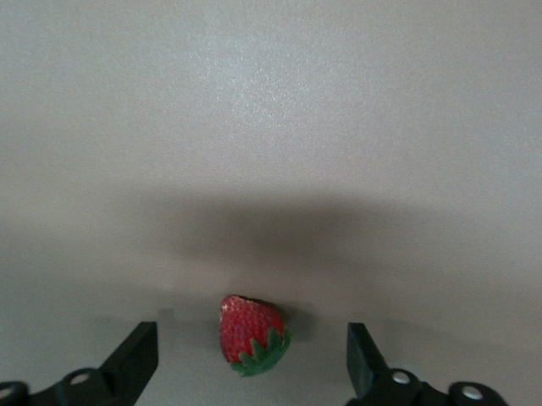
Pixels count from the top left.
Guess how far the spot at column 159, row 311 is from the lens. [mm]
162 mm

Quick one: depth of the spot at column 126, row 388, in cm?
11.9 cm

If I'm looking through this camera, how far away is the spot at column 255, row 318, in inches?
5.7 in

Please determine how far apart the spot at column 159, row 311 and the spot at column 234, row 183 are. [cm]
7.4 cm

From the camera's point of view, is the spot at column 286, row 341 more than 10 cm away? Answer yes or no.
yes

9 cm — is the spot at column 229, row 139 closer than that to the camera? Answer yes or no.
no

